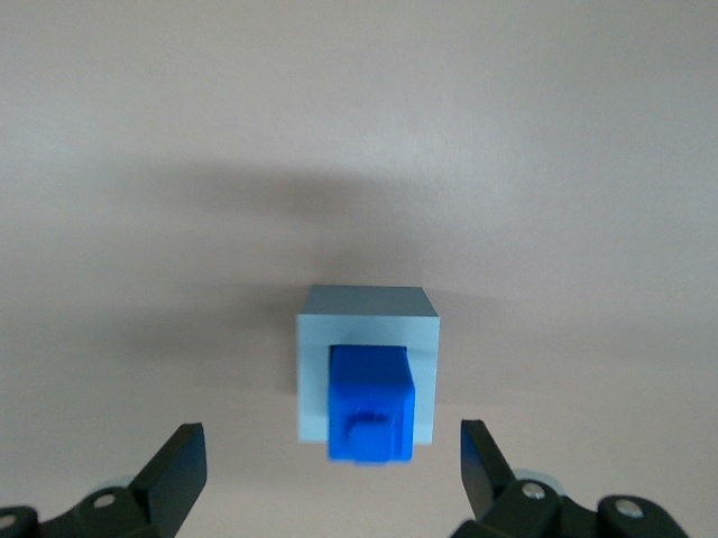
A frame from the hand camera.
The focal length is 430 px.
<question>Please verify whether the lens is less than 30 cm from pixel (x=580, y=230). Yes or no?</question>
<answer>No</answer>
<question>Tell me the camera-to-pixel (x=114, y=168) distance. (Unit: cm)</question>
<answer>34.1</answer>
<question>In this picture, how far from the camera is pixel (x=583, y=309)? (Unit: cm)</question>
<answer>36.7</answer>
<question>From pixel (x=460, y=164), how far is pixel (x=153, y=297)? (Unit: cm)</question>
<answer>27.6</answer>
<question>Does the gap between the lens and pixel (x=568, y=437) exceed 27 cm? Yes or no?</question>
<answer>Yes</answer>
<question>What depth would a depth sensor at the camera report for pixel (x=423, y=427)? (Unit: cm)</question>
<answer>30.0</answer>
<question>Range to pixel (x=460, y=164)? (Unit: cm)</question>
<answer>34.3</answer>
